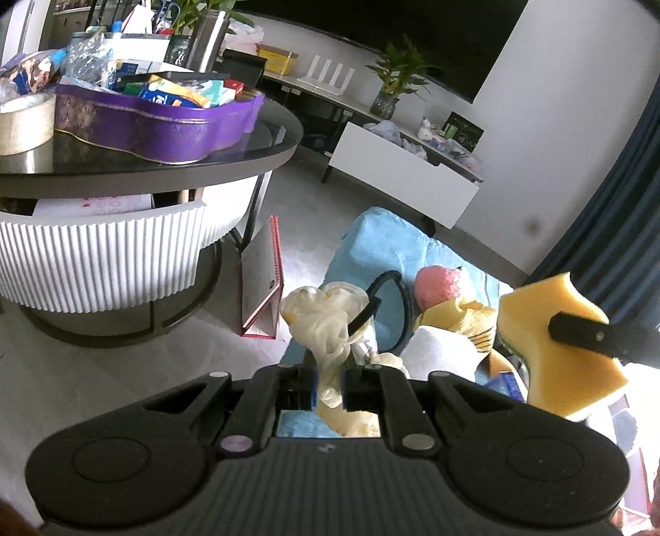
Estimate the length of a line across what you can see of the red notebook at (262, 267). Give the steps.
True size ≈ 27.5 cm
Opposite edges: (262, 224), (262, 338)
Size in the image = 338 - 224 = 114 px
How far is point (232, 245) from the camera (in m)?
0.857
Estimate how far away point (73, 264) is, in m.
0.259
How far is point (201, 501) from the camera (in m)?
0.042
